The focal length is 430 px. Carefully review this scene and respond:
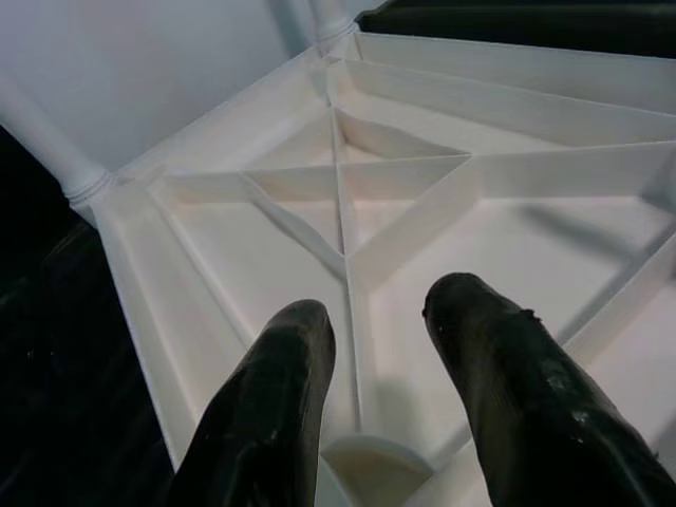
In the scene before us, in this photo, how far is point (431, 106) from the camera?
12.30 inches

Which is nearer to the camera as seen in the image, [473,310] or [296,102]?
[473,310]

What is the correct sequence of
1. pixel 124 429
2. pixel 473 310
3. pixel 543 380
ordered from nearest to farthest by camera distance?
pixel 543 380
pixel 473 310
pixel 124 429

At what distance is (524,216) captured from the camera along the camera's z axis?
204mm

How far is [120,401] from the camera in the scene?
0.250 m

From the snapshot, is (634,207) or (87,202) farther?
(87,202)

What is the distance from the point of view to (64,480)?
0.229 metres

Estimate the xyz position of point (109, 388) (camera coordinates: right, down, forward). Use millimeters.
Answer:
(-144, 84, 262)

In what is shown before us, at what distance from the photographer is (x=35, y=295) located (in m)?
0.393

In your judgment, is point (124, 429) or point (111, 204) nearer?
point (124, 429)

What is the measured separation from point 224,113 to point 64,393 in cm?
27.2

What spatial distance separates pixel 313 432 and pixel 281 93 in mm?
389

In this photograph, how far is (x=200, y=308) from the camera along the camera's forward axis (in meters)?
0.251

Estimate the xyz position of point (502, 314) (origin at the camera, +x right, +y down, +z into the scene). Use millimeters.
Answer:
(28, 11, 75)

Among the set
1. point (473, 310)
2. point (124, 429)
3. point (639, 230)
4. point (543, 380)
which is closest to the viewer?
point (543, 380)

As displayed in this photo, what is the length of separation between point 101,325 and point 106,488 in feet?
0.424

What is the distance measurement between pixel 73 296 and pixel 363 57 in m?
0.351

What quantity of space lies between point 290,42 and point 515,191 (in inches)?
18.81

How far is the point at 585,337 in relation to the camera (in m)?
0.142

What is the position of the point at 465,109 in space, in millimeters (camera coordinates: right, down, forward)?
(81, -94, 282)

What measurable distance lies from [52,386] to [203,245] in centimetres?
14.0

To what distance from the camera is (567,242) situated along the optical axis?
7.21 inches

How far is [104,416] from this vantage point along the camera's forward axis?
0.248 m
